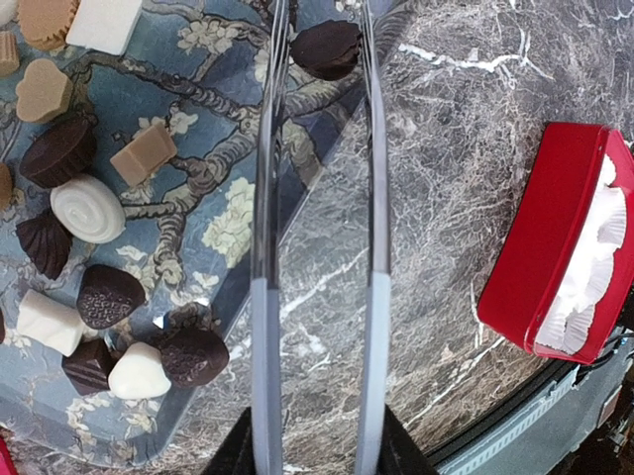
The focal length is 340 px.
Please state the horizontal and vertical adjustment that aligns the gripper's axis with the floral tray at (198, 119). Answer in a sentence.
Shift it 5.2 cm left and 7.9 cm up.
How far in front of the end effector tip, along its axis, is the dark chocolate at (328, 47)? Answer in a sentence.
That'd be 6.6 cm.
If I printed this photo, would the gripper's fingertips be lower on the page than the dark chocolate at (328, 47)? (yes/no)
Yes.
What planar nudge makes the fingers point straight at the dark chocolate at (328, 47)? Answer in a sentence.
Correction is 0.4 cm right and 10.5 cm up.
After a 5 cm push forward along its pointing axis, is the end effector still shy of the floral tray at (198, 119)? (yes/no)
yes
